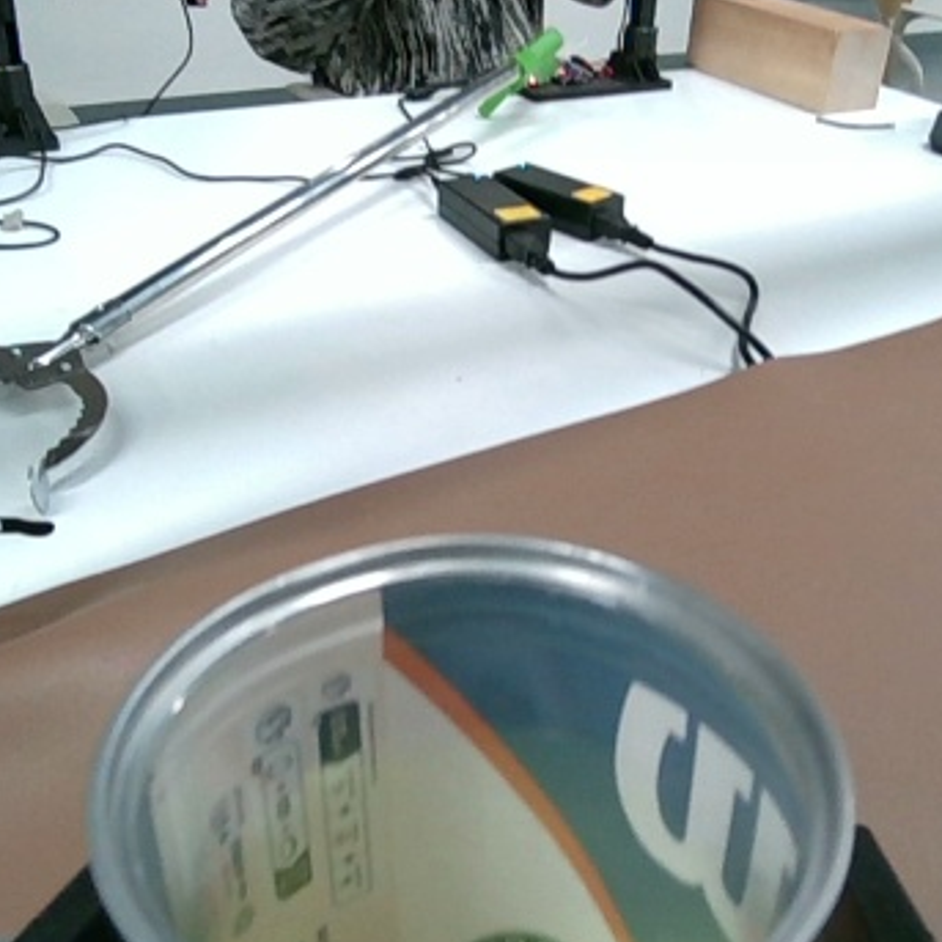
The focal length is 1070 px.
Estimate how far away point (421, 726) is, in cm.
16.4
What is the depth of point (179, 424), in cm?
55.1
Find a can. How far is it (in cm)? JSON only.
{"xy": [440, 762], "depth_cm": 16.6}
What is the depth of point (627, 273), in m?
0.762
